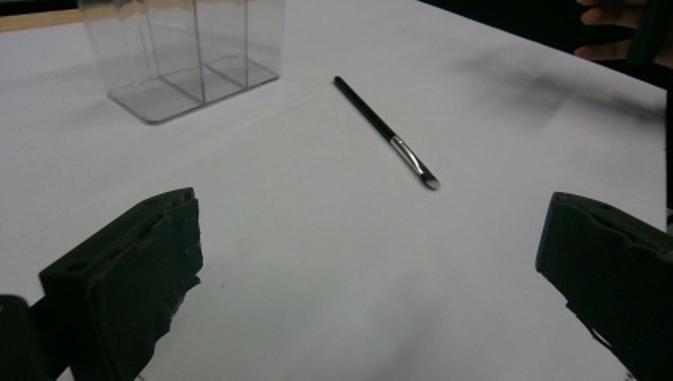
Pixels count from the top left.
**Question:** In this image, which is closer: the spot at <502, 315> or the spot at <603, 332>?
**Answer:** spot at <603, 332>

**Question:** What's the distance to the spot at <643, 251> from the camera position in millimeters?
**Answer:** 61

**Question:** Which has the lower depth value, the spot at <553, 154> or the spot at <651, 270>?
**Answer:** spot at <651, 270>

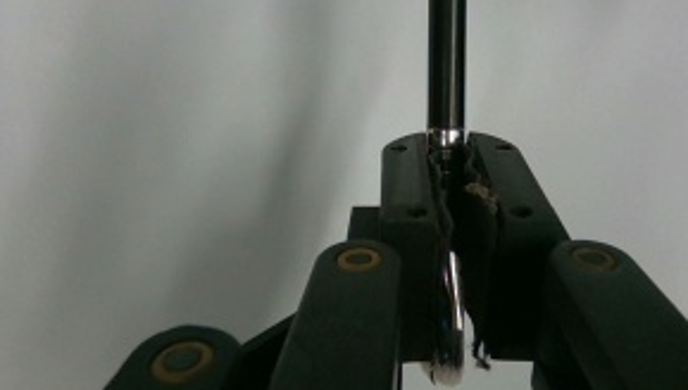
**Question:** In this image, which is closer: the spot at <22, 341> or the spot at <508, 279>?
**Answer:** spot at <508, 279>

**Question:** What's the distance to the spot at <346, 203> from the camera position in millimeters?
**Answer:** 175

